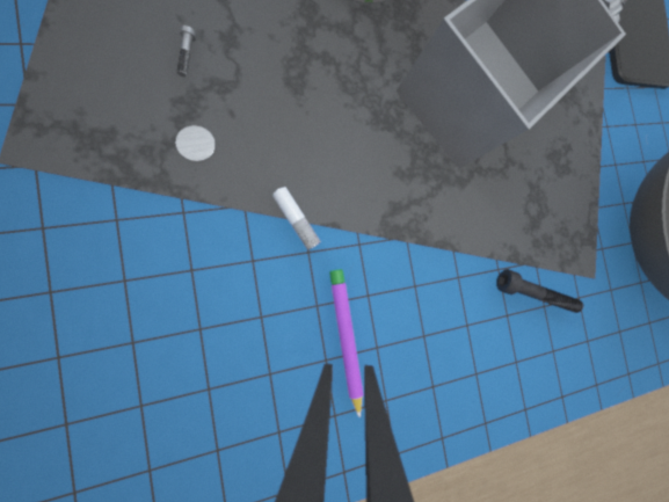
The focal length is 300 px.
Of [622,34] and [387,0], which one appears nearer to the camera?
[622,34]

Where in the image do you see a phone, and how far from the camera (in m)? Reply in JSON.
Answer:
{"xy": [642, 29], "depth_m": 0.286}

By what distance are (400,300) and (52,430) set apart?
22.0 cm

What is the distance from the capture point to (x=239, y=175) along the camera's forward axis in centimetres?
20.6

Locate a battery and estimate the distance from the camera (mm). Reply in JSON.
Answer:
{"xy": [296, 218], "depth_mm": 201}

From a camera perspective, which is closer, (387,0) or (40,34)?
(40,34)

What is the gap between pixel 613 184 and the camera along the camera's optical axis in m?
0.27

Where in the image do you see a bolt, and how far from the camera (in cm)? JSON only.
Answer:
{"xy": [518, 285], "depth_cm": 22.3}

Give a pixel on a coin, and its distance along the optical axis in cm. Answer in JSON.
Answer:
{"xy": [195, 144], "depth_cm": 20.0}

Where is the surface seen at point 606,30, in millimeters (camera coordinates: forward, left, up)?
(198, -187, 151)

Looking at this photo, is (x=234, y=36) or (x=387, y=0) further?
(x=387, y=0)

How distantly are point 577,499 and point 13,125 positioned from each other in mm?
1758

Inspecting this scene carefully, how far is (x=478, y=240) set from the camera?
23.8cm

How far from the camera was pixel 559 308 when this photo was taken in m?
0.25

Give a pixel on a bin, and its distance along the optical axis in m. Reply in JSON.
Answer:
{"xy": [514, 51], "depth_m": 0.252}

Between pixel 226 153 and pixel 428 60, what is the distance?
146 mm

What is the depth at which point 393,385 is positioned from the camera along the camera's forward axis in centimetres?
21.7

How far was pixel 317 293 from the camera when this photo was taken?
211 millimetres

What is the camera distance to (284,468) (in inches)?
7.81

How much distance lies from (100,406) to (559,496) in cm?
156.5

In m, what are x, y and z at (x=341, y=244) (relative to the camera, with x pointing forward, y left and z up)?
(0.217, -0.006, 0.005)

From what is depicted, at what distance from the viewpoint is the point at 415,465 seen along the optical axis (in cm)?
21.5

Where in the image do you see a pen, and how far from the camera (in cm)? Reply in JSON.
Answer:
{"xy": [347, 337], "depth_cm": 20.3}
